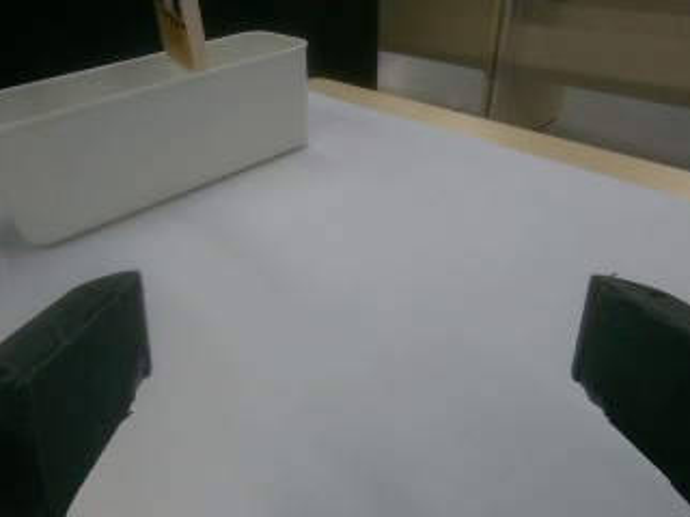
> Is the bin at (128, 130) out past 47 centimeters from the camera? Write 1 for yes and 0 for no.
0
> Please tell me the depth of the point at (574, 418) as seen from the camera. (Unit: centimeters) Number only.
22
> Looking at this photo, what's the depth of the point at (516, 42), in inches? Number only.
66
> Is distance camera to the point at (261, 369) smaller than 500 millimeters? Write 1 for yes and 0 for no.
1
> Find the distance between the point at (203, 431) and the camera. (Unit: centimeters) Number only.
22
